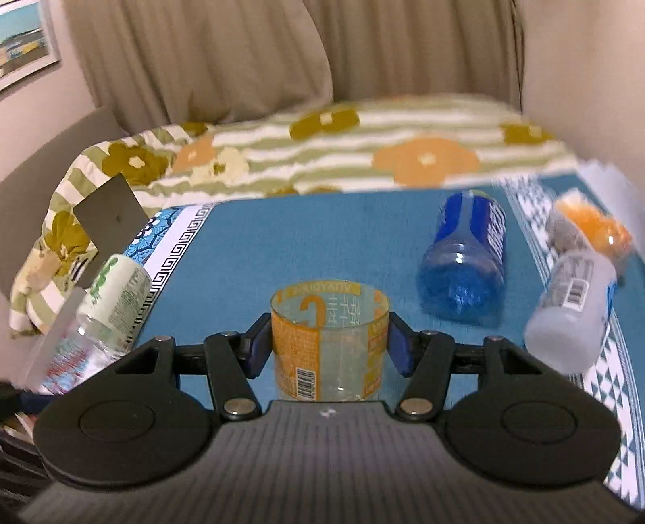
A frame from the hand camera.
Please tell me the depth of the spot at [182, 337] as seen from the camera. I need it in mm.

around 252 mm

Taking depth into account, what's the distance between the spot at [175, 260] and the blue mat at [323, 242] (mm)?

around 188 mm

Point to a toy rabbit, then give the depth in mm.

toy rabbit not found

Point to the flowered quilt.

[363, 153]

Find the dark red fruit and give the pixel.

not in this picture

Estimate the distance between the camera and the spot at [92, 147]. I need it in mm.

around 928 mm

